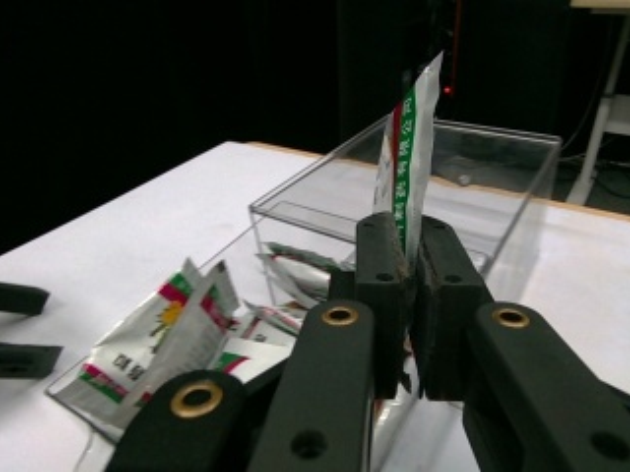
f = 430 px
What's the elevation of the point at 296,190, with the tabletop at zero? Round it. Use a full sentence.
The point at 296,190 is 10 cm above the tabletop.

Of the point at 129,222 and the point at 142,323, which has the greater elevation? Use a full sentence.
Of the point at 129,222 and the point at 142,323, the point at 142,323 is higher.

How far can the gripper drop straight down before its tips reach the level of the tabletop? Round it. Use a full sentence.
To bring its tips level with the tabletop, the hand must descend 18 cm.

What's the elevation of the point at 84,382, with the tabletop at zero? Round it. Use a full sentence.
The point at 84,382 is 10 cm above the tabletop.

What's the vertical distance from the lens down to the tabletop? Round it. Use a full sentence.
The lens's height over the tabletop is 25 cm.

